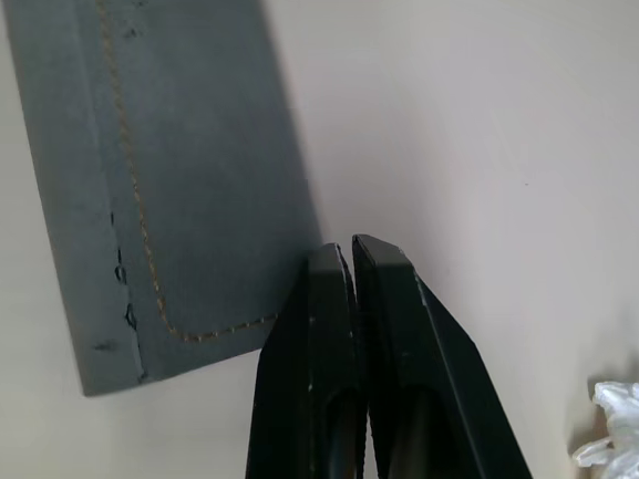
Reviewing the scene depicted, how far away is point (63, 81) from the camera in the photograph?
8.3 cm

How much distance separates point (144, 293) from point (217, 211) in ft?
0.07

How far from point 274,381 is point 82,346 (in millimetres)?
46

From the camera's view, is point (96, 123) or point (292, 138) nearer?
point (96, 123)

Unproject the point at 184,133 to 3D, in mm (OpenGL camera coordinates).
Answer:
(-28, 22, -89)

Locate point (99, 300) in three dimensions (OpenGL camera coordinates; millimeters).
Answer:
(-42, -12, -82)

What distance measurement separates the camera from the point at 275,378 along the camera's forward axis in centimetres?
6.1

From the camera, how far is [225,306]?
0.282ft

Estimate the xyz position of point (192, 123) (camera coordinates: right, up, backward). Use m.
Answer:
(-0.027, 0.024, -0.090)

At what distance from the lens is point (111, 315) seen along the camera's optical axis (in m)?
0.08

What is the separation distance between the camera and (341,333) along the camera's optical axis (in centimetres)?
6.4

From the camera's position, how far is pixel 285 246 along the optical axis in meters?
0.10

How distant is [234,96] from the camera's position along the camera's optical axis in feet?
0.32

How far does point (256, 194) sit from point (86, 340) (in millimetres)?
45

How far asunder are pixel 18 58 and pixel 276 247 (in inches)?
2.71

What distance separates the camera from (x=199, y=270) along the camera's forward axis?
0.09 m

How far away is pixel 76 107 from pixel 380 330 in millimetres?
71

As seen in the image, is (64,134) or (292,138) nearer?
(64,134)

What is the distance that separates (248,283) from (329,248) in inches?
0.80

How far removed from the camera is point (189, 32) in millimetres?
93
